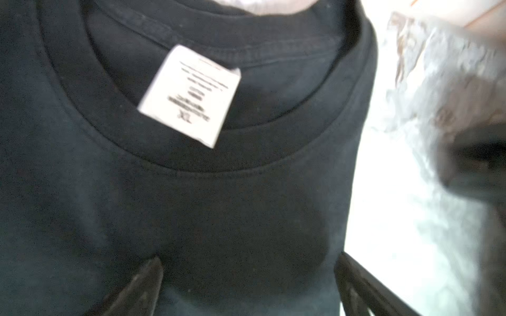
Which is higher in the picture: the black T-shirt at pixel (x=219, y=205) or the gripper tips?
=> the black T-shirt at pixel (x=219, y=205)
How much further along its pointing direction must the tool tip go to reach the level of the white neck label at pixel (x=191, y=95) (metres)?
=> 0.026
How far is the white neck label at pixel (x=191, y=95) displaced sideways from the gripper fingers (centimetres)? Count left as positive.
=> 2.5
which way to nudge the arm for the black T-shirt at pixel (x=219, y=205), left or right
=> left
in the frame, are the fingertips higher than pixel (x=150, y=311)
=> yes
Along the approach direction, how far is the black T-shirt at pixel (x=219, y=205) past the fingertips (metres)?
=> 0.011
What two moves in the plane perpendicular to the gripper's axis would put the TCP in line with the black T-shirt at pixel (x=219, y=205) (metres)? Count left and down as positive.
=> [0.014, -0.029]
